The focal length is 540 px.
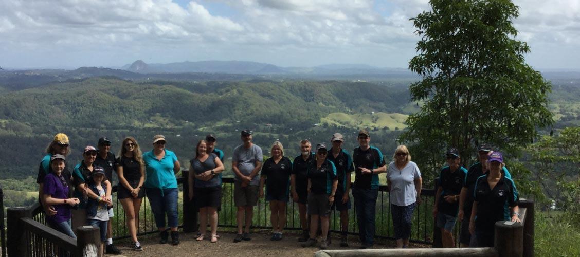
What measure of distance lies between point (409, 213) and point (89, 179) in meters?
3.61

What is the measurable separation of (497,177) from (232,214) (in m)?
4.40

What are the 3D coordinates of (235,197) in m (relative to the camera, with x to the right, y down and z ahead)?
(-0.72, 0.91, 7.09)

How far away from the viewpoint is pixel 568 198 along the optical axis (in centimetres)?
1409

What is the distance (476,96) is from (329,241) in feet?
13.9

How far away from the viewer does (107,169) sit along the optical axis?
6.12 metres

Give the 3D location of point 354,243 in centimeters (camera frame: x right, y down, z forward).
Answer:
(84, 151, 704)

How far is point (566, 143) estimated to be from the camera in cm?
1445

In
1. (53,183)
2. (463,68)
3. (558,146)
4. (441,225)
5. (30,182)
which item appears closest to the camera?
(53,183)

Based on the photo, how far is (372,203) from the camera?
6586 millimetres

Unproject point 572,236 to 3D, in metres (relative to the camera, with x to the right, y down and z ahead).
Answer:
(3.36, 1.29, 6.39)

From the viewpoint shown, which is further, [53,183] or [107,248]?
[107,248]

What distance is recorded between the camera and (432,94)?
993 cm

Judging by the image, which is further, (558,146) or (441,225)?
(558,146)

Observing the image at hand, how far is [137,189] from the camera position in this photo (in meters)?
6.46

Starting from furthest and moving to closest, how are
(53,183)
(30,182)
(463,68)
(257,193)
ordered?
(30,182)
(463,68)
(257,193)
(53,183)

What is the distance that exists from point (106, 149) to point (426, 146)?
6.24 metres

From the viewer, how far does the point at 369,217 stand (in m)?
6.65

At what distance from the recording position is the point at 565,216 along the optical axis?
1270 centimetres

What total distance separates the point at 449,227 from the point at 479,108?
4.12 meters

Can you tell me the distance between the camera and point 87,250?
349 cm

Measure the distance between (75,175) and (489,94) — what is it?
6.74 metres
